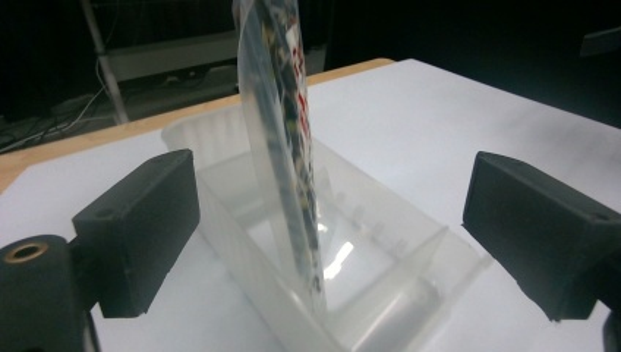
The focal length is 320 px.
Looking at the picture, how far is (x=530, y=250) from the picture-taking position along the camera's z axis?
0.075 m

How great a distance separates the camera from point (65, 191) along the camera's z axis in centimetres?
32.2

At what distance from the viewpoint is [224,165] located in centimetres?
28.2

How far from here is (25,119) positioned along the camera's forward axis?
167.8 centimetres

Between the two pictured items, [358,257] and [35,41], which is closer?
[358,257]

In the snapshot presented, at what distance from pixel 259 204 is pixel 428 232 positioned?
162 millimetres

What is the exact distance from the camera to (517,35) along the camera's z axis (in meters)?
0.839

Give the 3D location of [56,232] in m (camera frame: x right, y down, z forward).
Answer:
(-0.226, 0.050, 0.280)

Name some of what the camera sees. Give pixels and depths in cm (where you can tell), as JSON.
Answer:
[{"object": "bag", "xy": [283, 132]}, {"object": "bin", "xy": [387, 304], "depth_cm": 24.1}]

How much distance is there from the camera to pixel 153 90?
2017mm

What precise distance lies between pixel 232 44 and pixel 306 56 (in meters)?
0.981

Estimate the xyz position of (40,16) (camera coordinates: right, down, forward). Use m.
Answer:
(-1.299, -0.766, 1.519)

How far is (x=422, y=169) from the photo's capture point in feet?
1.276

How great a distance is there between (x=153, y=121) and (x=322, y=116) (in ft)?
0.826

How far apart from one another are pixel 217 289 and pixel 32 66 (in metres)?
1.996

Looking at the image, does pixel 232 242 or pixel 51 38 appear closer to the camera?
pixel 232 242

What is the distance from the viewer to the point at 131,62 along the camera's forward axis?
1.559m
